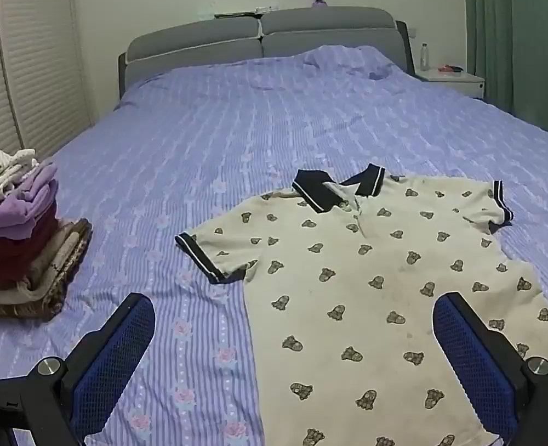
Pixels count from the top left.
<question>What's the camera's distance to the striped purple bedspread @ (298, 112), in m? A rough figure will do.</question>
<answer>0.97 m</answer>
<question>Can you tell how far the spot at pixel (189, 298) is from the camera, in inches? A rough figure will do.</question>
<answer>17 in</answer>
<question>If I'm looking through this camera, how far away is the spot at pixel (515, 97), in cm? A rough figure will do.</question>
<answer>158 cm</answer>
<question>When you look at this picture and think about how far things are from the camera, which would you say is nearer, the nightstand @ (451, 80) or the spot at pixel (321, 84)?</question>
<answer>the spot at pixel (321, 84)</answer>
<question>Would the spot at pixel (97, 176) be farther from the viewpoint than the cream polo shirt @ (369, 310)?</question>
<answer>yep</answer>
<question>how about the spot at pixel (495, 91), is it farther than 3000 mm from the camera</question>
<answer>nope</answer>
